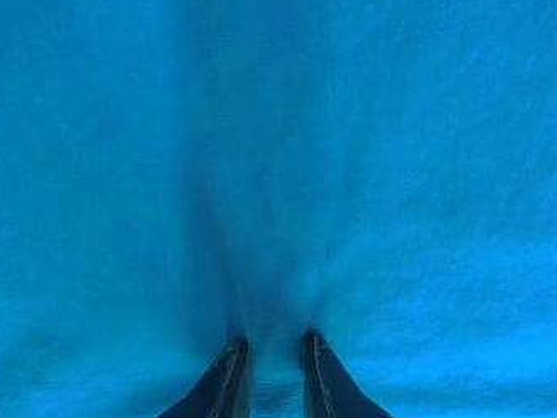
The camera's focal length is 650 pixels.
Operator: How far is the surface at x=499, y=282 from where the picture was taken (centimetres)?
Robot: Somewhere near 14.1 cm.
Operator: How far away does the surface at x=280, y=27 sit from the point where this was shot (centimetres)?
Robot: The surface at x=280, y=27 sits about 11.4 cm away.
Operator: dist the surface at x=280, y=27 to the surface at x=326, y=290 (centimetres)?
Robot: approx 5.6 cm
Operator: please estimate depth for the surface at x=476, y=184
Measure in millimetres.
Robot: About 129 mm.
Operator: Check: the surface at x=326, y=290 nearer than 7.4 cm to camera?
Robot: no
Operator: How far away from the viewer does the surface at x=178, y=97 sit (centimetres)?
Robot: I'd say 12.0 cm.
